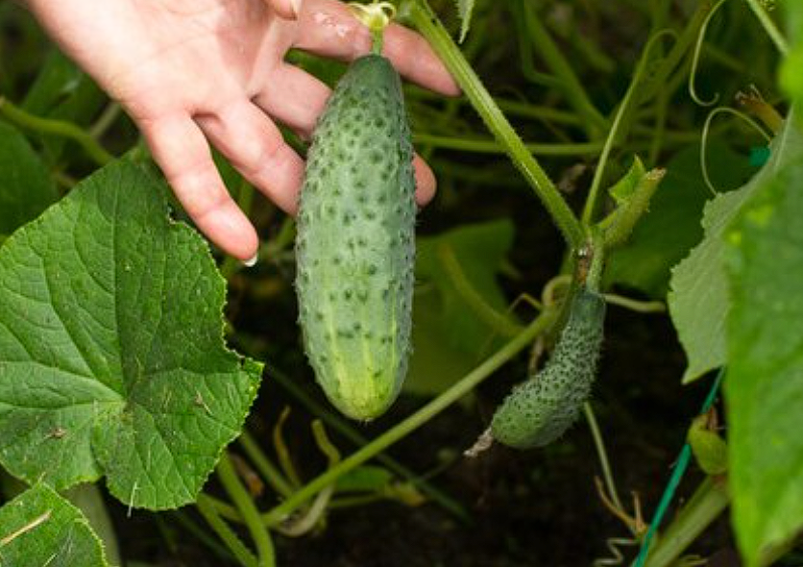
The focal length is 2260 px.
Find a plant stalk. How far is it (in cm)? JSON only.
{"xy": [412, 420], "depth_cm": 77.3}
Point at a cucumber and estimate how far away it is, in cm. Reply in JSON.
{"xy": [359, 241], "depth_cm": 68.4}
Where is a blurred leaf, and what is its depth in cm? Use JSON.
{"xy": [450, 308], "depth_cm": 92.5}
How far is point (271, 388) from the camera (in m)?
0.997
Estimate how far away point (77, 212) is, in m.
0.735
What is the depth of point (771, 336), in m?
0.530
